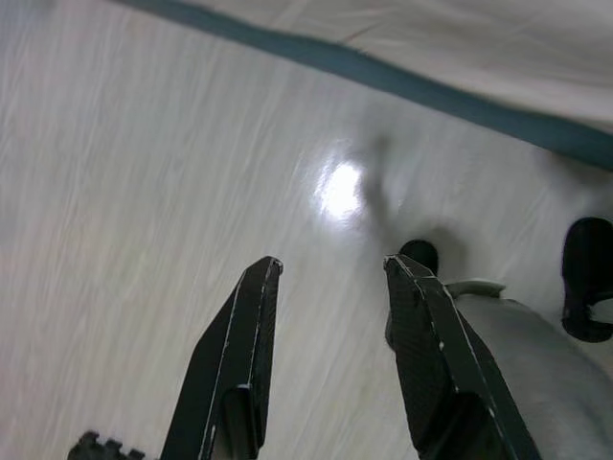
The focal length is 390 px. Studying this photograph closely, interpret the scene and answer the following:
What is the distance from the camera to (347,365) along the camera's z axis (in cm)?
70.2

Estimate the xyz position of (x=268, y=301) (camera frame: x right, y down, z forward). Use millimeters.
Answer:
(-9, 16, 88)

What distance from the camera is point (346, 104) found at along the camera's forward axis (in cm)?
65.8

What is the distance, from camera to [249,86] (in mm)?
681

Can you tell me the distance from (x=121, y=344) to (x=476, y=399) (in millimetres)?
818

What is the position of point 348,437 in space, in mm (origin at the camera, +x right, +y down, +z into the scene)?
(68, 384, 725)

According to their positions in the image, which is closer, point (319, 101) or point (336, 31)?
point (336, 31)

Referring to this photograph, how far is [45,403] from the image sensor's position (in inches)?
31.48

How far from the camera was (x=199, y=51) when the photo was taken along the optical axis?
69.0cm

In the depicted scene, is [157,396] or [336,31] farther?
[157,396]

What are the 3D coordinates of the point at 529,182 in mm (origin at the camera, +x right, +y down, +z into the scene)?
(351, -76, 632)

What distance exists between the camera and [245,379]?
0.066 m

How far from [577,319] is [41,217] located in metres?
0.977

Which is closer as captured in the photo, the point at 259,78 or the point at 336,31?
the point at 336,31

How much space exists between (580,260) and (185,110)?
0.703m

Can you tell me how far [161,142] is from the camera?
0.714m

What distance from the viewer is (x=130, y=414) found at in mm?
780

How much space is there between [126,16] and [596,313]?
36.83 inches

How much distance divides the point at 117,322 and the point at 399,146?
613 mm

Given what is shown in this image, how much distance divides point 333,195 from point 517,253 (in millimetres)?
316

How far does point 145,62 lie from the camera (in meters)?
0.708
